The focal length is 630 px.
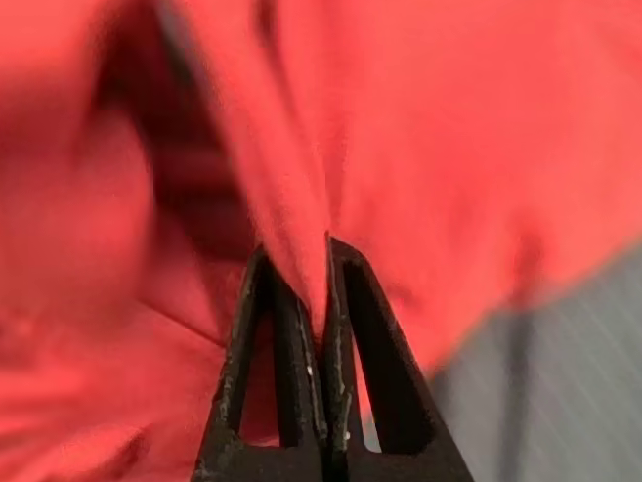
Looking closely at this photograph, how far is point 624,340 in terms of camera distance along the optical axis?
19.3 centimetres

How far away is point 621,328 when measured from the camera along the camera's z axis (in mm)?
192

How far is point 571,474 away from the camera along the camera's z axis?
200mm

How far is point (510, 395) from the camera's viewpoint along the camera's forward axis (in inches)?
7.53

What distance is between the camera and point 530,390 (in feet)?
0.63

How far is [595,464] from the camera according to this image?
0.20m
